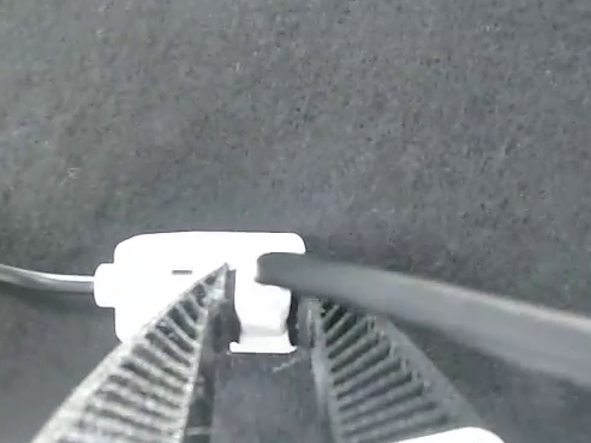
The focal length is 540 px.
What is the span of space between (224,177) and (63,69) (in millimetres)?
58

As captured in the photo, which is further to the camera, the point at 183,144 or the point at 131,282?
the point at 183,144

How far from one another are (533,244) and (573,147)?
2.7 centimetres

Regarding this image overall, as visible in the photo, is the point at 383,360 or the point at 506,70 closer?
the point at 383,360

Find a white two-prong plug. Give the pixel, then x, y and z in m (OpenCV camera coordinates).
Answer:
(177, 279), at (-0.028, 0.014, 0.132)

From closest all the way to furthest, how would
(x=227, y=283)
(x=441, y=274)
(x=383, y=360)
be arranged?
(x=383, y=360) < (x=227, y=283) < (x=441, y=274)

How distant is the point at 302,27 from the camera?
15.2 cm

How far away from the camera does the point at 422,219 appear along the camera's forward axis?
14.4 centimetres

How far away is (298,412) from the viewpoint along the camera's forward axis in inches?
5.71

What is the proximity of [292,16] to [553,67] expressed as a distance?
71 mm

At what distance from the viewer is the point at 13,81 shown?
0.162m

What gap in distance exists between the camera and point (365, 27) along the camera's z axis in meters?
0.149

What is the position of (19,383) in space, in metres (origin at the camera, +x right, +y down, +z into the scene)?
(-0.077, 0.046, 0.155)

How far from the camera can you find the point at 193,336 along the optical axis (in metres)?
0.106

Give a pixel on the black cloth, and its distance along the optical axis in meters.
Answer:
(406, 79), 0.147 meters

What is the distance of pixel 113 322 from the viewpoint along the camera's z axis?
0.151 m

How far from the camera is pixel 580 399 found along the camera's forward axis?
0.448 ft

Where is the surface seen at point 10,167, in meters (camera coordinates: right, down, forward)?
(-0.083, -0.016, 0.160)

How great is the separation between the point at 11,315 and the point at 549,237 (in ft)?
0.488
